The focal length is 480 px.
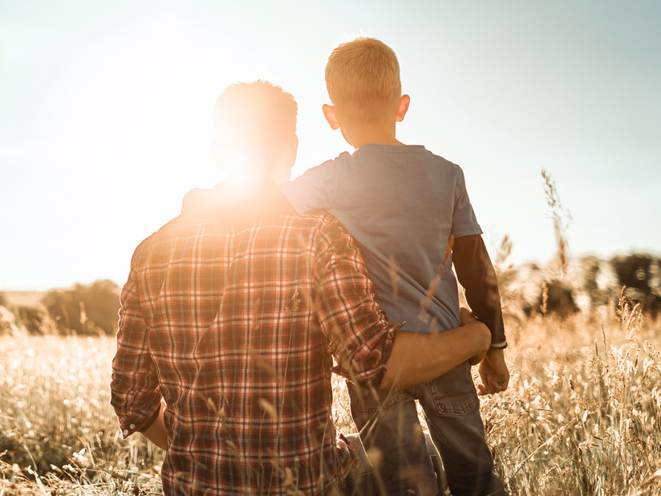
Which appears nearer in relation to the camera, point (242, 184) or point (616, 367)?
point (242, 184)

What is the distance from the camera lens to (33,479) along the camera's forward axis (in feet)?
9.03

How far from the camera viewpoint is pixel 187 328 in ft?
4.97

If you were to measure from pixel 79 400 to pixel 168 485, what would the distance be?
2355 mm

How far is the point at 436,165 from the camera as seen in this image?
191cm

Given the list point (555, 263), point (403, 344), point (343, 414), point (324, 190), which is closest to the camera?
point (403, 344)

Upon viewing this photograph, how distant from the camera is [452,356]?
165 cm

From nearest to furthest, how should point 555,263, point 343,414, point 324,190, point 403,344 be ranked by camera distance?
1. point 403,344
2. point 324,190
3. point 555,263
4. point 343,414

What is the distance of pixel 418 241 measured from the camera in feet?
5.97

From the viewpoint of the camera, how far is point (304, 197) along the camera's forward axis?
181 cm

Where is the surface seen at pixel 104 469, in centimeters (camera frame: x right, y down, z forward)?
(-117, 115, 247)

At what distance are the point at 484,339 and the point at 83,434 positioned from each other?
272 centimetres

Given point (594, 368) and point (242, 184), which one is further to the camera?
point (594, 368)

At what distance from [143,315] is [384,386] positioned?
0.86 m

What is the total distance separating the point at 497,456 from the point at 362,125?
1569mm

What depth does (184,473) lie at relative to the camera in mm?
1499

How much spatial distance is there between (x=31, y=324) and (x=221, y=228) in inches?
677

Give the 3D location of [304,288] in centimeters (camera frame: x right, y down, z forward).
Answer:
(-8, 12, 147)

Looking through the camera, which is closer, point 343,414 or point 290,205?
point 290,205

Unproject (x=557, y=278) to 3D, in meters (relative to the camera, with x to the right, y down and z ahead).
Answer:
(1.09, 0.15, 2.33)

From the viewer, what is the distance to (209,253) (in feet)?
4.97

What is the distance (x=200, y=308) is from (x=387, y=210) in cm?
77

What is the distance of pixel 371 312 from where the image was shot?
4.82ft
